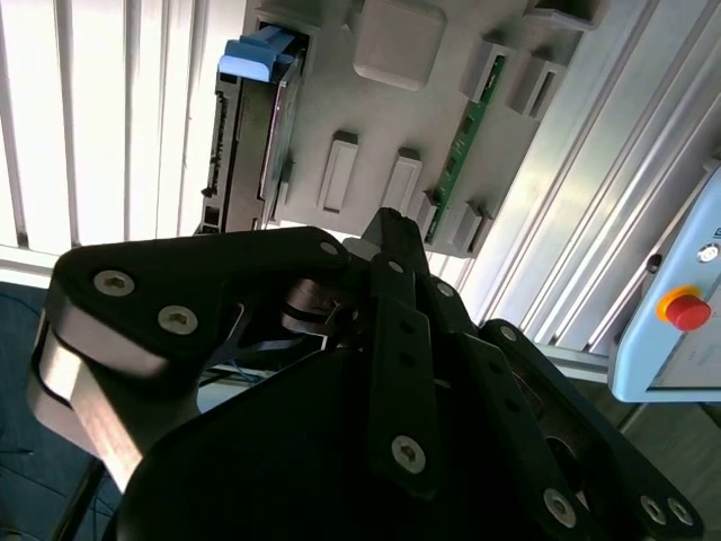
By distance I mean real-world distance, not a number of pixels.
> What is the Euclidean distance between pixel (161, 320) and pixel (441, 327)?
They're about 65 mm apart.
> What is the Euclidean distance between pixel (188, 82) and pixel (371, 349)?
They're about 275 mm apart.
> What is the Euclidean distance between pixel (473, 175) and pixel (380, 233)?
They're about 202 mm apart.
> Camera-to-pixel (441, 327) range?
Looks like 111 mm.
